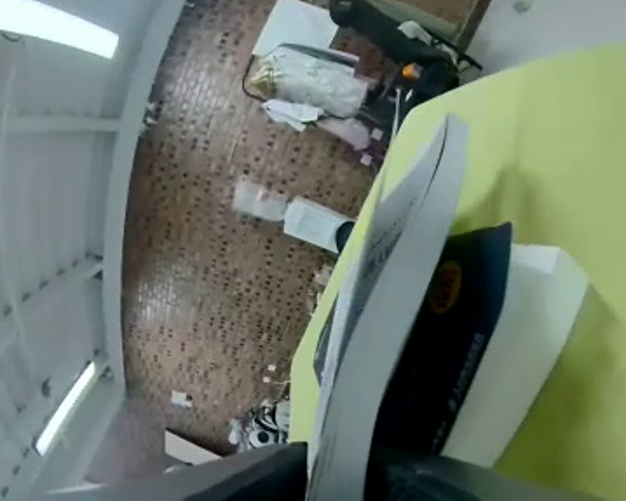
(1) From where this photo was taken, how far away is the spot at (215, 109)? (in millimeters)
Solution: 2332 millimeters.
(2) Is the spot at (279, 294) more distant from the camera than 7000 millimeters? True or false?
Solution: False.
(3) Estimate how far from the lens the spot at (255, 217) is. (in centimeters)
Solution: 263.2 centimeters.
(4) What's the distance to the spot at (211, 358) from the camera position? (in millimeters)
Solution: 3192 millimeters.
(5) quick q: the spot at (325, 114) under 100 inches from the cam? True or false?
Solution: True.
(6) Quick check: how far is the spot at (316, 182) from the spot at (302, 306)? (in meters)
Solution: 1.341 meters.
